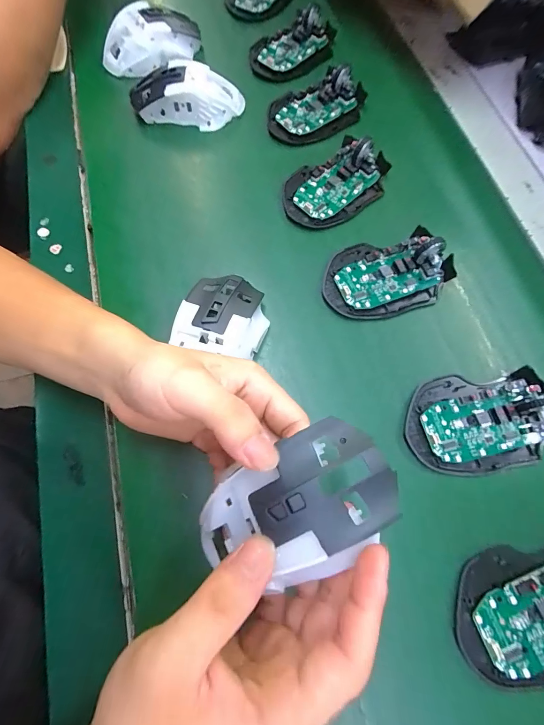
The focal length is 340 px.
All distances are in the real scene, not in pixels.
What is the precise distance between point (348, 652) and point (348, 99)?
0.466 metres

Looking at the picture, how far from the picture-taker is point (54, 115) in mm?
368

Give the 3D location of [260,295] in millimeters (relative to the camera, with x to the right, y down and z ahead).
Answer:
(-9, -55, 277)

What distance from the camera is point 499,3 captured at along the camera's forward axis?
1.382ft

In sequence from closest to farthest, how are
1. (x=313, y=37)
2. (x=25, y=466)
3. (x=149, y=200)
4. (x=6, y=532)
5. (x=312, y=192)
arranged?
(x=6, y=532), (x=25, y=466), (x=312, y=192), (x=149, y=200), (x=313, y=37)

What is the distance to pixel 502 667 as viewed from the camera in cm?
20.1

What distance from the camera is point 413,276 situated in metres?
0.293

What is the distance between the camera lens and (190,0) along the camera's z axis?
1.662ft

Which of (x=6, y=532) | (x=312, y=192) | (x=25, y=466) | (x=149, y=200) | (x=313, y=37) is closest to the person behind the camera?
(x=6, y=532)

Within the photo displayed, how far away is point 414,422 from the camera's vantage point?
255 millimetres

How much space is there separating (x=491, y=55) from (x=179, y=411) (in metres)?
0.520

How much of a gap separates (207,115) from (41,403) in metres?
0.323

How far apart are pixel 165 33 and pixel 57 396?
404 millimetres

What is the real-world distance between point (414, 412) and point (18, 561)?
0.969ft

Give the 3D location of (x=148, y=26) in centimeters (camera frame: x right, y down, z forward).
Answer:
(-13.4, -36.5, 36.8)

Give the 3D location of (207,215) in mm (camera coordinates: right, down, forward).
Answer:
(-68, -154, 357)

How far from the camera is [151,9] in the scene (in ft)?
1.234

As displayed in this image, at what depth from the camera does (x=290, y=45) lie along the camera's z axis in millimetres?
395

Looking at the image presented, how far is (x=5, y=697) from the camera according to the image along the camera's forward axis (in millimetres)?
210

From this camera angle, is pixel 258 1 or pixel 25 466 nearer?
pixel 25 466

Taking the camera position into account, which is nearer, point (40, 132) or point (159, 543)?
point (159, 543)

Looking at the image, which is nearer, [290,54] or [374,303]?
[374,303]

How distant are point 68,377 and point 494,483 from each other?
0.987 ft
